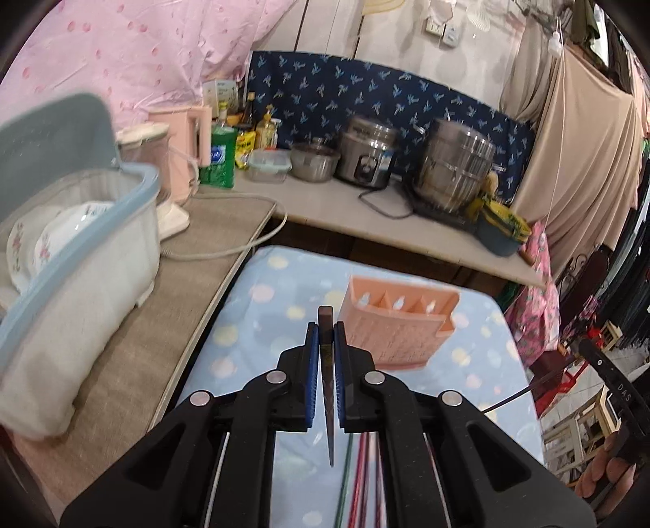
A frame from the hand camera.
Q1. camera to the dark chopstick located at x=326, y=349 distance pls
Use a full sentence.
A1. The camera sees the dark chopstick located at x=326, y=349 at a depth of 5 inches.

Q2. camera to the empty pink utensil caddy located at x=400, y=325 distance pls
Use a full sentence.
A2. The camera sees the empty pink utensil caddy located at x=400, y=325 at a depth of 13 inches.

Q3. camera to the surface at x=353, y=315 distance pls
Use a full sentence.
A3. The camera sees the surface at x=353, y=315 at a depth of 12 inches.

Q4. camera to the dotted table located at x=251, y=325 distance pls
Use a full sentence.
A4. The camera sees the dotted table located at x=251, y=325 at a depth of 16 inches.

